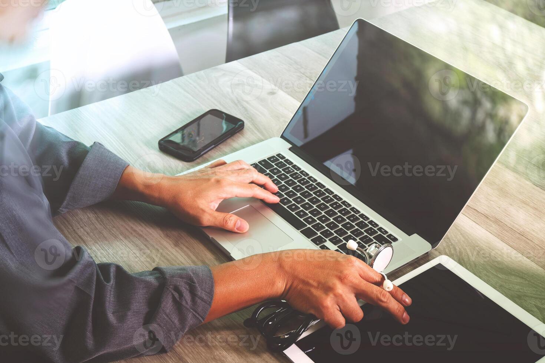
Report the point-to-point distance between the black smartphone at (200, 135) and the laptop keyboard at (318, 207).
Estimated: 24 cm.
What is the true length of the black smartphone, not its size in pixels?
Probably 13 cm.
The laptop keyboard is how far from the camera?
Estimated at 99 cm.
